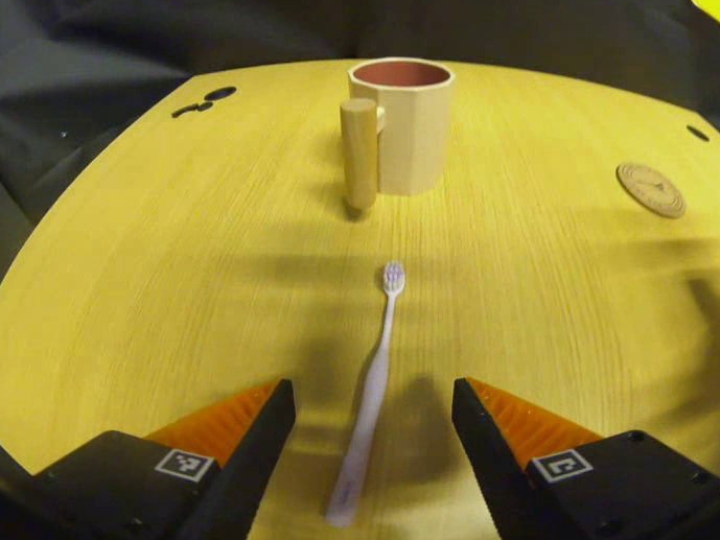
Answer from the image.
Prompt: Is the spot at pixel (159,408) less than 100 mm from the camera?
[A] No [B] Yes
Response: A

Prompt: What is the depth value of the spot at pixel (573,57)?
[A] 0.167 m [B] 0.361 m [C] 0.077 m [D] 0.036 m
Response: B

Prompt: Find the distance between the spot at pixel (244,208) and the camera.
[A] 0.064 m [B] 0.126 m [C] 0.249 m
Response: C

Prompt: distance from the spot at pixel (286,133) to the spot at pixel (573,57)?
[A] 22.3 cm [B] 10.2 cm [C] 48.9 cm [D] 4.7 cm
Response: C

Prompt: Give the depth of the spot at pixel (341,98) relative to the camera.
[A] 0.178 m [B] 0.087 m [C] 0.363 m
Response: C

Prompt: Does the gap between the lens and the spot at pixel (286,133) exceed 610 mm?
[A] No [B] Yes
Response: A

